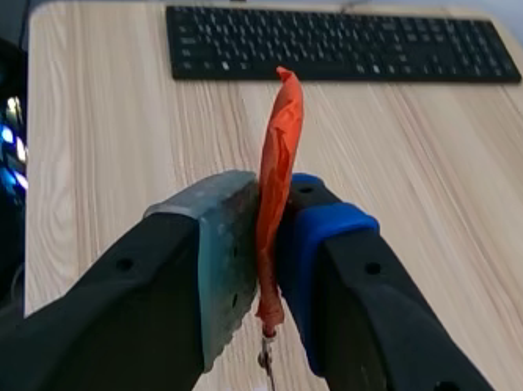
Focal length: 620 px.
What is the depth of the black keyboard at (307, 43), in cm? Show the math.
Actual size ≈ 40.5 cm
Endpoints: (168, 42), (504, 46)
Size in the image = √((504 − 168)² + (46 − 42)²) = 336 px
Distance from the camera = focal length × actual size ÷ size in the image = 620 × 40.5 ÷ 336 = 74.7 cm
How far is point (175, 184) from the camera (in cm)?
53.6
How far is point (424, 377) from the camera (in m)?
0.068
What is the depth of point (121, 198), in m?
0.514
